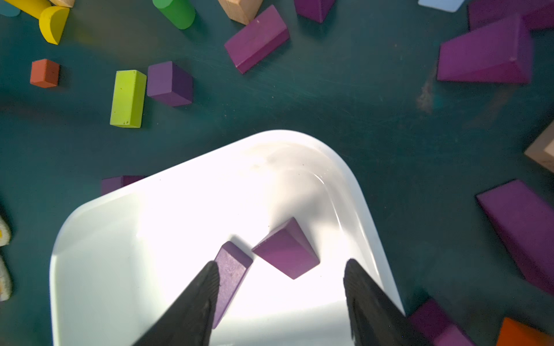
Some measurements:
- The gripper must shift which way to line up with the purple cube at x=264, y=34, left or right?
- Left.
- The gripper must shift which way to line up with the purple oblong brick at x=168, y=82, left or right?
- Left.
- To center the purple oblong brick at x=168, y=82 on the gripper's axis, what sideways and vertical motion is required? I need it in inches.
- 4.2 inches to the left and 2.8 inches up.
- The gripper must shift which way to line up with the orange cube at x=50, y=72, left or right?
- Left.
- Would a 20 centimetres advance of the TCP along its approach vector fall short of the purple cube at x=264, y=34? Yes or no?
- No.
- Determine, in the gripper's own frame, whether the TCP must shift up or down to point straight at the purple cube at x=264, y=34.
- Up.
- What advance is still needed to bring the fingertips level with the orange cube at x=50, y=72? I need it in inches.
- 8.9 inches.
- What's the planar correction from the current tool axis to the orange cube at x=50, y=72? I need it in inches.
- 12.4 inches to the left and 2.9 inches up.
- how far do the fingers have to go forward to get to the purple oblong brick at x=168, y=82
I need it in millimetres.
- 139 millimetres.
